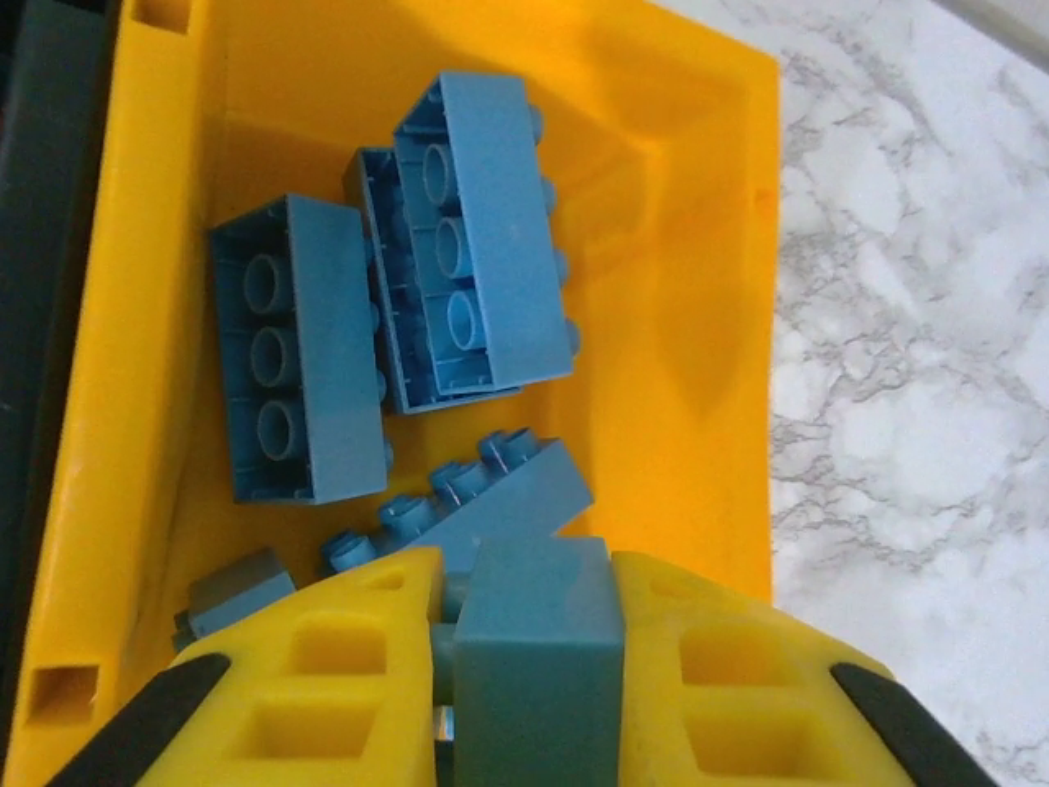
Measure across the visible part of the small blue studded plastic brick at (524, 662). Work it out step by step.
True span ≈ 1.9 cm
Edge pixels: (435, 662), (622, 662)
Span in pixels = 622 − 435 = 187 px
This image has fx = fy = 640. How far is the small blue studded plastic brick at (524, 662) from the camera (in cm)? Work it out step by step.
Depth = focal length × true span ÷ span in pixels = 640 × 1.9 ÷ 187 = 6.5 cm
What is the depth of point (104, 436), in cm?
7.9
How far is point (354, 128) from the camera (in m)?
0.160
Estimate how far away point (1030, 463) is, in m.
0.309
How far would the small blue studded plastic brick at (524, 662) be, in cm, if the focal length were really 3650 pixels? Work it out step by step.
Depth = focal length × true span ÷ span in pixels = 3650 × 1.9 ÷ 187 = 37.1 cm
